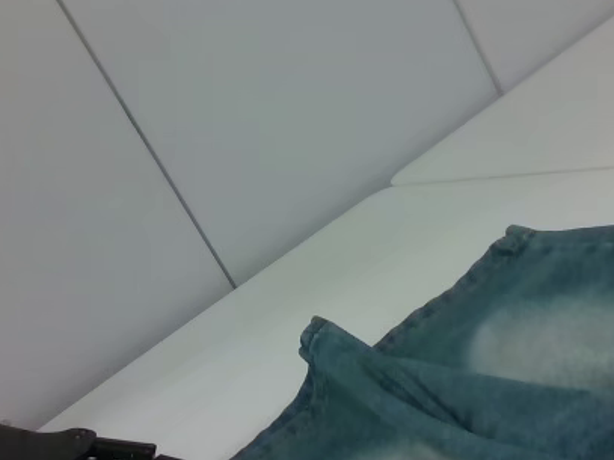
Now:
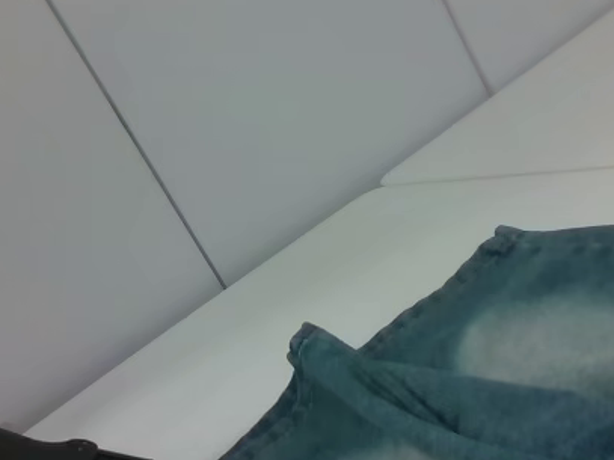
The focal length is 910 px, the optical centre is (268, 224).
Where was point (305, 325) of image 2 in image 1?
[315, 318]
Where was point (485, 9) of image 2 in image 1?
[495, 9]
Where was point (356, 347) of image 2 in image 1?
[368, 344]
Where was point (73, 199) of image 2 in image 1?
[84, 198]
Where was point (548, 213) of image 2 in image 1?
[559, 213]
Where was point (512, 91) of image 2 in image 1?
[522, 90]
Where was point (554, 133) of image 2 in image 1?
[565, 133]
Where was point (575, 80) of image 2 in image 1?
[586, 80]
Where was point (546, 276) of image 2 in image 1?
[558, 276]
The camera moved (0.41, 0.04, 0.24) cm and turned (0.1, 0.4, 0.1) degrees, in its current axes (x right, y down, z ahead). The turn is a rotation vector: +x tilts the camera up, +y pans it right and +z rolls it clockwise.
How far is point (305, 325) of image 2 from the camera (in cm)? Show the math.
Match in image 1: (315, 318)
Lens distortion: small
Corrected for the turn = (315, 318) rotated by (-0.1, -0.4, -0.1) degrees = (309, 319)
Parallax in y = 319 - 325 = -6 px, too small to triangulate
Depth: about 63.2 cm
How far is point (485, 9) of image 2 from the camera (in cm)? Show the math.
Match in image 1: (495, 9)
Lens distortion: small
Corrected for the turn = (495, 9) rotated by (-0.1, -0.4, -0.1) degrees = (488, 11)
Parallax in x = 488 - 485 = 3 px, too small to triangulate
Depth: about 105.6 cm
